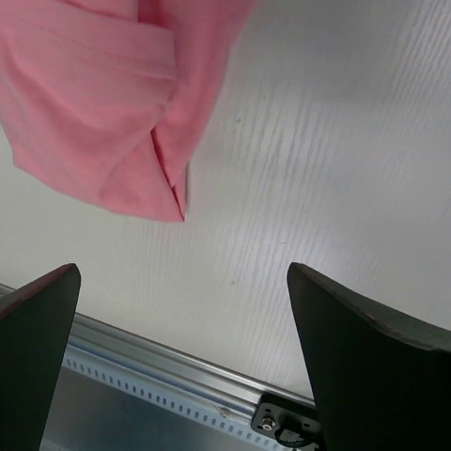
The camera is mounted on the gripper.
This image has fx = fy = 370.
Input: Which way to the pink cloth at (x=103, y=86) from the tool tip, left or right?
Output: Left for the pink cloth at (x=103, y=86).
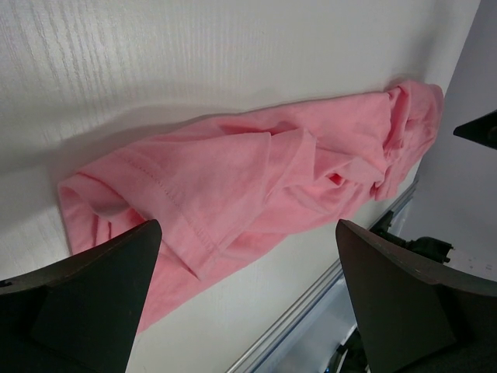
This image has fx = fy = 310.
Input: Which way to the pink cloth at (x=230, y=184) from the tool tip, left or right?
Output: Left for the pink cloth at (x=230, y=184).
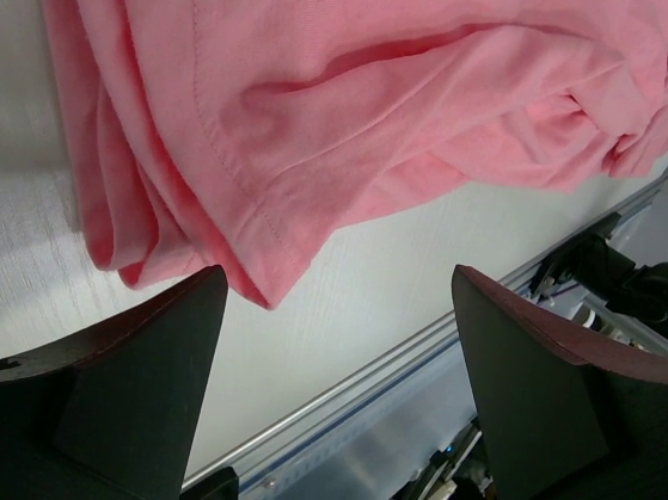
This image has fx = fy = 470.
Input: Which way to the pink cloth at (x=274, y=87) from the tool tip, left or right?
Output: Left for the pink cloth at (x=274, y=87).
